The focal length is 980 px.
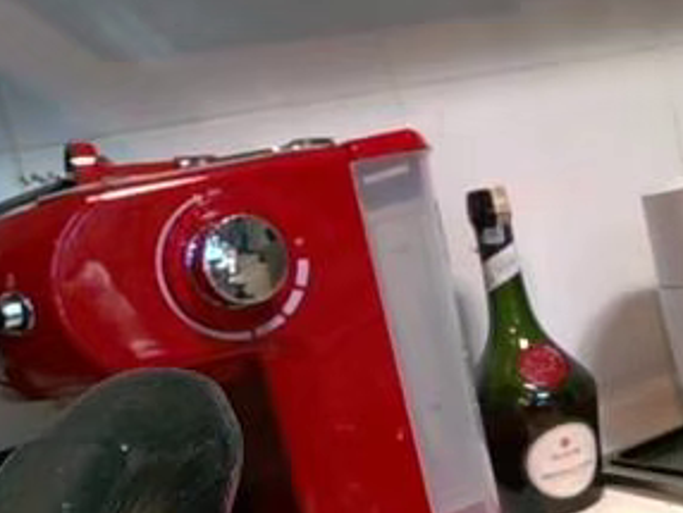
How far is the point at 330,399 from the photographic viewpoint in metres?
0.480

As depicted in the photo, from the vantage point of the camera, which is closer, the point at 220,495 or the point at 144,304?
the point at 220,495

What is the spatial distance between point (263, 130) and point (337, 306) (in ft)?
0.873

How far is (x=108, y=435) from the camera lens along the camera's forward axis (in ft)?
0.252

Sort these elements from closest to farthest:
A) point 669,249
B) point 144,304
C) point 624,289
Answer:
point 144,304, point 669,249, point 624,289

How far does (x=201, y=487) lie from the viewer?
87mm

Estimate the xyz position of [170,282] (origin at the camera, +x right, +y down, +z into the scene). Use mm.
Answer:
(-77, 13, 454)

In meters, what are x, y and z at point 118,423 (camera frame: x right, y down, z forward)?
(-0.018, 0.013, 0.079)

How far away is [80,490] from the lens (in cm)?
7.0

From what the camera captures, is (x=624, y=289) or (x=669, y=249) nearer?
(x=669, y=249)

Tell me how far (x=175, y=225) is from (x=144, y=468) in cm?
38.8

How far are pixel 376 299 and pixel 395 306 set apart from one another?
0.043 ft

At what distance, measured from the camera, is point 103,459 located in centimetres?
7.4

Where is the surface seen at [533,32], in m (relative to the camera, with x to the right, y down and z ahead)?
(0.162, -0.189, 0.826)

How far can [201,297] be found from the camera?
1.508 feet

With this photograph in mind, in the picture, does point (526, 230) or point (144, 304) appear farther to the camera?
point (526, 230)

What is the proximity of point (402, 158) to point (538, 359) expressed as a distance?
0.216 metres

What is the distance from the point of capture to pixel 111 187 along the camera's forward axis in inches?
17.97

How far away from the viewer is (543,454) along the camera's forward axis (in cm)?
64.8

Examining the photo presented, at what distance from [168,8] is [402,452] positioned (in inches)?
14.59

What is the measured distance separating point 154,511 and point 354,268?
41.7 centimetres

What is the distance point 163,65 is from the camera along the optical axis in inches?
27.29

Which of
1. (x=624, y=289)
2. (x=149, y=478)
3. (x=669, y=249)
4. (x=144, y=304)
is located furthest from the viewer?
(x=624, y=289)
